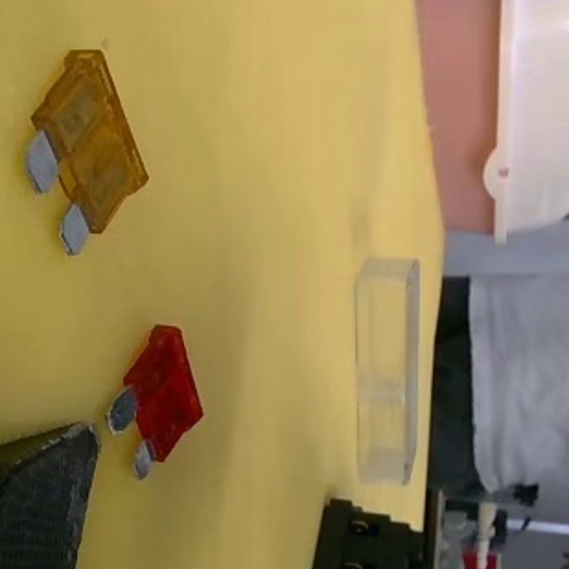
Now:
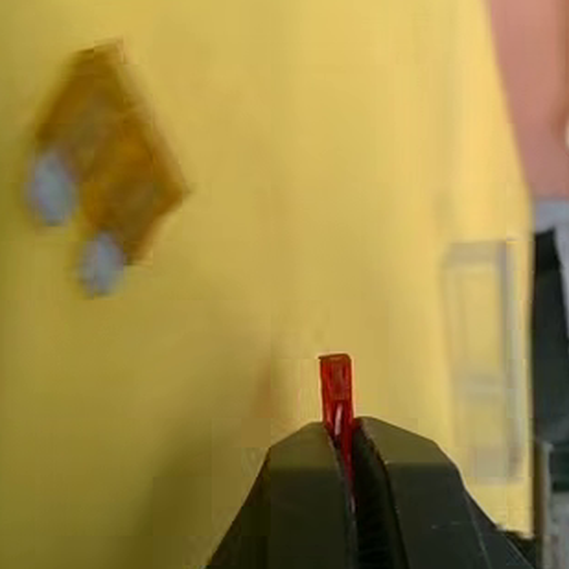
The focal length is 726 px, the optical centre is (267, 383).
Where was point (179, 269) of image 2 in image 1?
[134, 243]
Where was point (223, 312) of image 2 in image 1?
[166, 285]
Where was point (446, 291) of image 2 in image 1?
[359, 300]
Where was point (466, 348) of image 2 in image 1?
[373, 354]
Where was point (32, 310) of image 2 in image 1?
[17, 259]
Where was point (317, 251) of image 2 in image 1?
[248, 245]
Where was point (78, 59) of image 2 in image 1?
[70, 58]
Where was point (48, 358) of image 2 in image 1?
[26, 300]
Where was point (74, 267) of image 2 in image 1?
[51, 229]
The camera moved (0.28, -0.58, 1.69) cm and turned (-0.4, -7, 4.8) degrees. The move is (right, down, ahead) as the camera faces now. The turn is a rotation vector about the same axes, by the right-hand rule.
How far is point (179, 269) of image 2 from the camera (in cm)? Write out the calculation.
Match in image 1: (134, 243)
Lens distortion: small
With the camera's turn undone = (134, 243) rotated by (0.4, 7, -4.8) degrees = (213, 248)
Parallax in x = 213 - 179 = 34 px
Pixels from centre = 213 - 267 = -54 px
Depth = (focal length * move right - pixels from centre * move ahead) / parallax = (726 * 0.28 - (-54) * 1.69) / 34 = (203.28 - (-91.26)) / 34 = 294.54 / 34 = 8.7 cm
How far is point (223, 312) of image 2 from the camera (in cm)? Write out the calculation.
Match in image 1: (166, 285)
Lens distortion: small
With the camera's turn undone = (166, 285) rotated by (0.4, 7, -4.8) degrees = (247, 286)
Parallax in y = 286 - 312 = -26 px
Pixels from centre = 286 - 383 = -97 px
Depth = (focal length * move down - pixels from centre * move ahead) / parallax = (726 * (-0.58) - (-97) * 1.69) / (-26) = (-421.08 - (-163.93)) / (-26) = -257.15 / (-26) = 9.9 cm
